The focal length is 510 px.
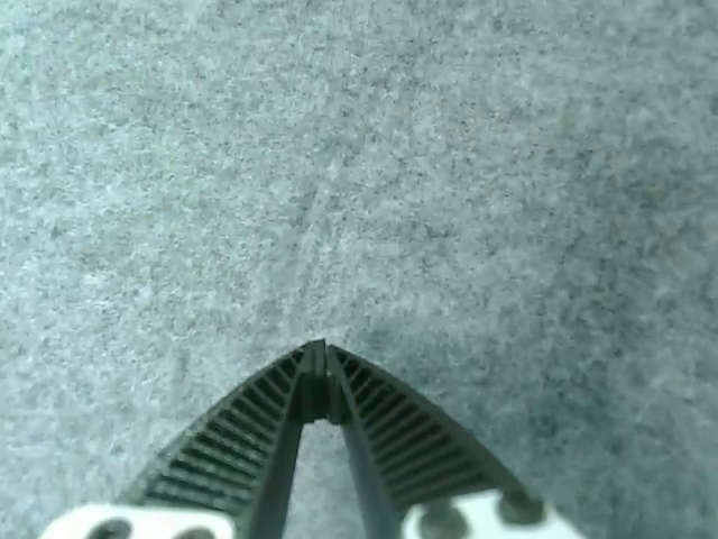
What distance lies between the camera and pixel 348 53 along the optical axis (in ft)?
0.583

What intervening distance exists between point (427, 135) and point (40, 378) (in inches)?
5.72

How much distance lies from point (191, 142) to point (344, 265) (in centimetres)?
7.0

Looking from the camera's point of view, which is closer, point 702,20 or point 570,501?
point 570,501

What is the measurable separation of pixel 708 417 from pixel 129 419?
0.548 feet

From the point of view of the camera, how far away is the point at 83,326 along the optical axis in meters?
0.161

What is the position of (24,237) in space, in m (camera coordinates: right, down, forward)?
(-0.112, -0.011, 0.170)

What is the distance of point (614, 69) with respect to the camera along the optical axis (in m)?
0.169

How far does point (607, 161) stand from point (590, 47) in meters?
0.042

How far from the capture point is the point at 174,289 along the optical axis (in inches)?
6.36

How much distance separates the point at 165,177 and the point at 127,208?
0.016 m

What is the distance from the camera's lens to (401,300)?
15.5cm

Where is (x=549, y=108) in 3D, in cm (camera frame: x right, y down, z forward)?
(6.3, -5.3, 16.7)

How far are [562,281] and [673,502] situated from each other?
0.217ft

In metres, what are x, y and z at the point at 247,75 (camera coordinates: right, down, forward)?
(-0.039, -0.068, 0.179)

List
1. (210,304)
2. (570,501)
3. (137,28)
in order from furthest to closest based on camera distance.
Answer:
(137,28) → (210,304) → (570,501)

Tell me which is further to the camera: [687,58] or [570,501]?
[687,58]

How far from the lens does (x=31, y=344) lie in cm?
16.1

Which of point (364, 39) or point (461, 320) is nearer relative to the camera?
point (461, 320)

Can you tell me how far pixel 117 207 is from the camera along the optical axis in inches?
6.71

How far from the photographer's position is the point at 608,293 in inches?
5.96

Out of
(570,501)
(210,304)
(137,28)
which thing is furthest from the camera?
(137,28)

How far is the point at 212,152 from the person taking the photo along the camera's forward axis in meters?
0.173
